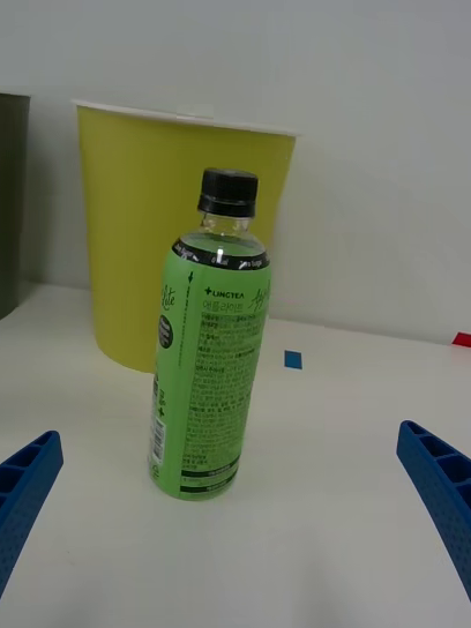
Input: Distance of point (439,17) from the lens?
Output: 44.9 centimetres
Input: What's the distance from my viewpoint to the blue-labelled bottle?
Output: The camera can't see the blue-labelled bottle from here.
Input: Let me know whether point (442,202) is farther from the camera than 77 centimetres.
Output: No
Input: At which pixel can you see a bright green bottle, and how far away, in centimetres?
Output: (208,356), 25.2 centimetres
